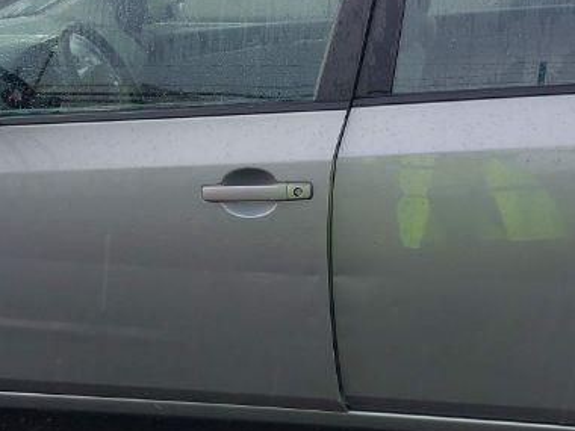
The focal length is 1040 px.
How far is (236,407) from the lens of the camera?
112 inches

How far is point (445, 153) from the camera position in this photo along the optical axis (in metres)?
2.51

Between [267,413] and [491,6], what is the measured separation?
1.23 m

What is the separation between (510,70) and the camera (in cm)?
257

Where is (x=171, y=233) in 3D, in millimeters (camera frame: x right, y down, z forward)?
(-297, 47, 2653)

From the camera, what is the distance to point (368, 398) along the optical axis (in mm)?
2750

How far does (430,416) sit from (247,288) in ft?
1.97

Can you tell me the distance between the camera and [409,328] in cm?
262

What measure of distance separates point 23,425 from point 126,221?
1173 millimetres

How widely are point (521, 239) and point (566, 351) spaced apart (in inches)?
12.7

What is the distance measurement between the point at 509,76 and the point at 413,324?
662 millimetres

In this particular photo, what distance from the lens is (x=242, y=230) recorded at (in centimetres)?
261

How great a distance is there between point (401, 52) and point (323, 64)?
20 cm

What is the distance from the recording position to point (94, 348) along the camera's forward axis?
2833 mm

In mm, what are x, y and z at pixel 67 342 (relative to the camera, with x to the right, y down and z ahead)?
(-607, 350, 2846)

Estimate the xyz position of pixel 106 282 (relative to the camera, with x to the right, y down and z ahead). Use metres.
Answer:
(-0.48, 0.18, 2.74)

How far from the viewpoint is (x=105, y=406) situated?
9.60 feet

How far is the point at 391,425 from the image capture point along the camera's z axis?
278cm
